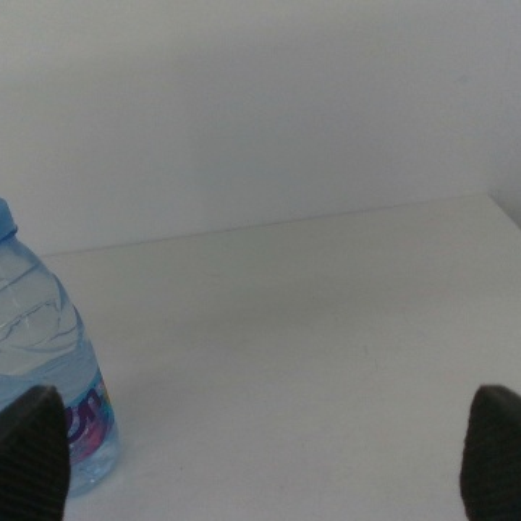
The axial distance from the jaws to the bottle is 7 inches.
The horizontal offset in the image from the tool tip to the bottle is 4 inches to the left.
